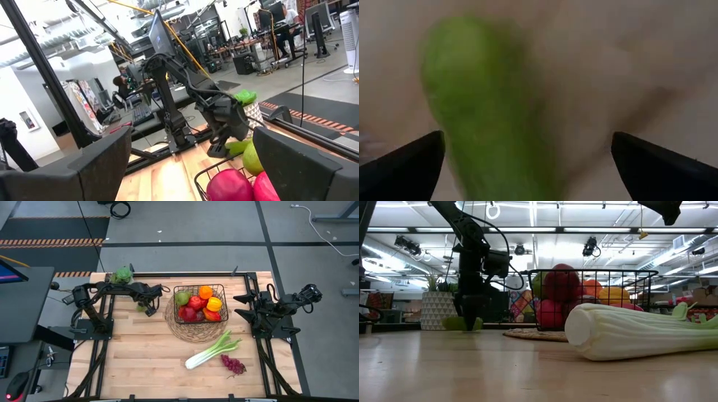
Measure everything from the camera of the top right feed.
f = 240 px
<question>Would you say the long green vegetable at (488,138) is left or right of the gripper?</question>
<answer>Left.</answer>
